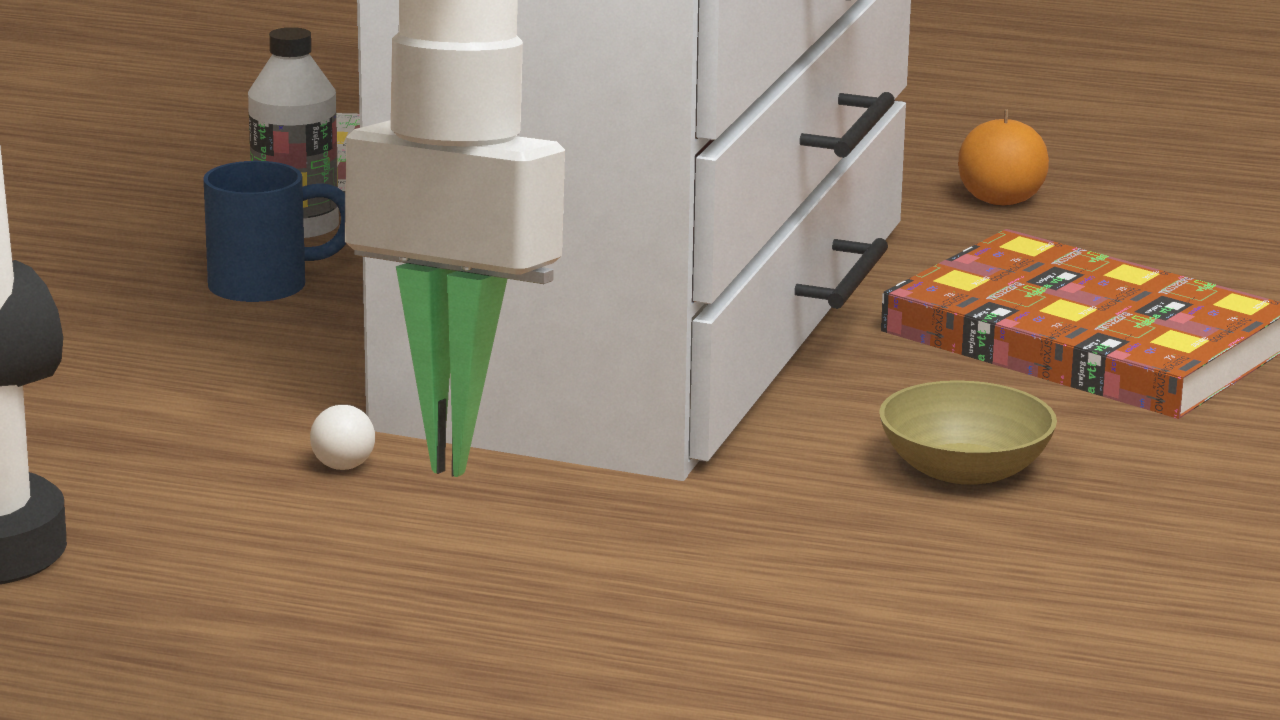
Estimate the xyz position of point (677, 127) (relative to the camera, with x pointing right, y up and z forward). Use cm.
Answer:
(2.2, 13.6, 190.1)

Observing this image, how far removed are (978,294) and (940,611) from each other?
41.5cm

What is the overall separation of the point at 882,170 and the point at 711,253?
0.398 m

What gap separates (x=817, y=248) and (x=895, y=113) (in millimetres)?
196

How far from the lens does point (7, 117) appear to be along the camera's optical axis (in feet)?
8.531

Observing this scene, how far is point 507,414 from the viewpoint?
6.602ft

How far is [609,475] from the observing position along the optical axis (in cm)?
199.4

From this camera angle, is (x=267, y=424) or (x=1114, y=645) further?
(x=267, y=424)

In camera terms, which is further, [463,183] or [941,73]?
[941,73]

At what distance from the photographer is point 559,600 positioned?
1840 millimetres

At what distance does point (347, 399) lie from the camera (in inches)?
82.48

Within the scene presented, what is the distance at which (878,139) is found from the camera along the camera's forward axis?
89.90 inches

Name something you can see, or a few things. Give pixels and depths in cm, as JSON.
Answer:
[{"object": "bottle", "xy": [297, 121], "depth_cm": 232.6}, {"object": "mug", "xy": [261, 230], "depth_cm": 222.7}]

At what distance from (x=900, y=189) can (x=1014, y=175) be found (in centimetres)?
9.8

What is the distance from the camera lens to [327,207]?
2364mm

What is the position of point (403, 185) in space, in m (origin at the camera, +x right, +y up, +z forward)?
(-0.109, 0.080, 1.498)

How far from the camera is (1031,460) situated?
1.974 m

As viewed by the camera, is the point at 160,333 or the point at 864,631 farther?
the point at 160,333
